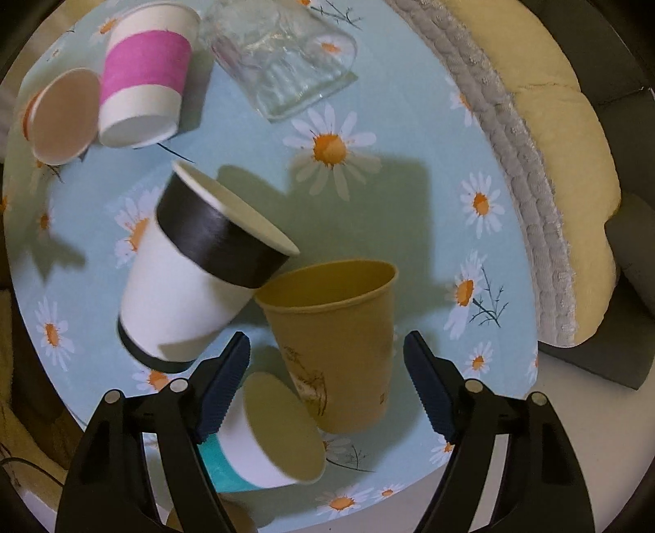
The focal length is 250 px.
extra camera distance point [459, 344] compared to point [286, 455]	8.9 centimeters.
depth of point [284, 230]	15.7 centimeters.
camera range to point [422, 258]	17.6 centimeters.
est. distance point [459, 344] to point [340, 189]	16.3 centimeters.
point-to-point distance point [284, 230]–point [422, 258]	10.1 centimeters.
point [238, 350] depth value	9.7 centimeters.
